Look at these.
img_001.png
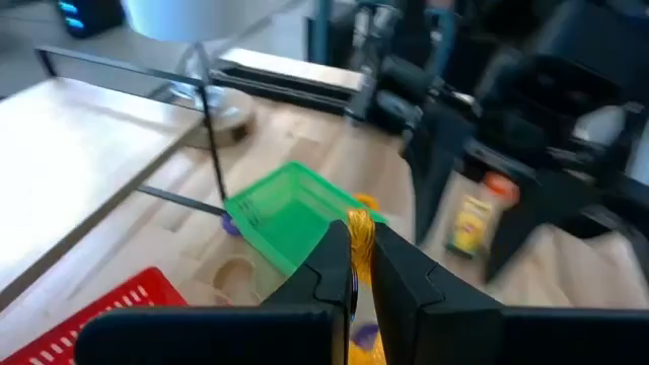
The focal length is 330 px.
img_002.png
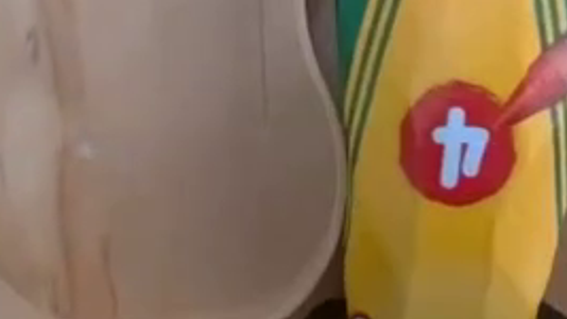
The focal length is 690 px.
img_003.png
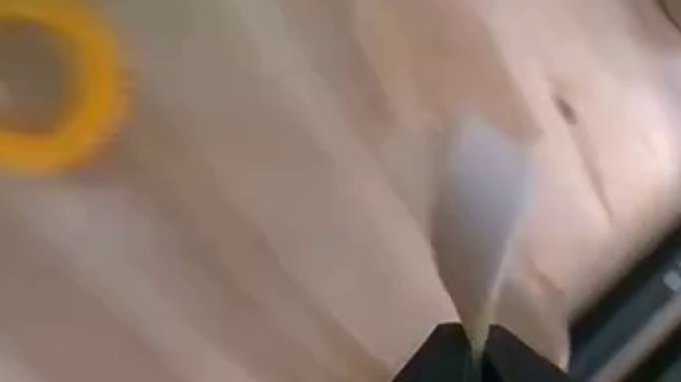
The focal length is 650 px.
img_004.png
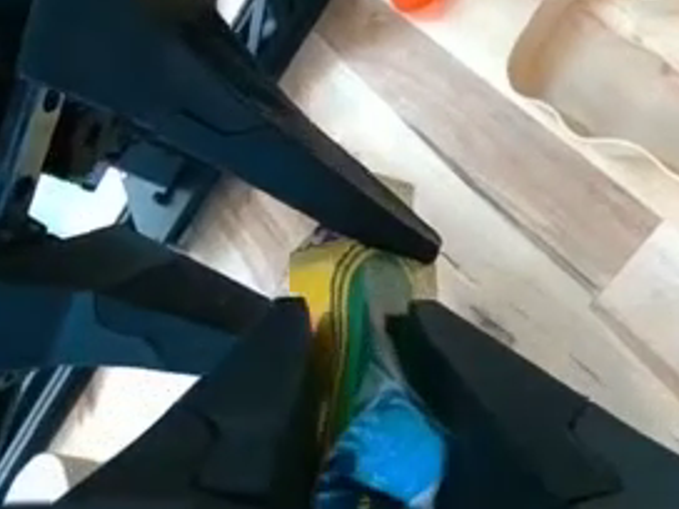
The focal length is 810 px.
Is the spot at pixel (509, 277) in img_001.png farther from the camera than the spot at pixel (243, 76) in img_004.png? yep
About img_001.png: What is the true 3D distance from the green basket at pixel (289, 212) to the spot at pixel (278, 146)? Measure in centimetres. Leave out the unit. 14.7
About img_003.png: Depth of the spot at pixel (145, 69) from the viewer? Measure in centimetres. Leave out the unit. 20.8
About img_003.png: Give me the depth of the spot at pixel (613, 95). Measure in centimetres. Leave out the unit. 27.9
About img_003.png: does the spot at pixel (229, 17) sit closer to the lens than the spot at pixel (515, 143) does yep
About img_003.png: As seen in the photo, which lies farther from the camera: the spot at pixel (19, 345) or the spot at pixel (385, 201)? spot at pixel (385, 201)
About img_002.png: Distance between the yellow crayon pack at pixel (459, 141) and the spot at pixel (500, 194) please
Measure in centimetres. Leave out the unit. 0.8
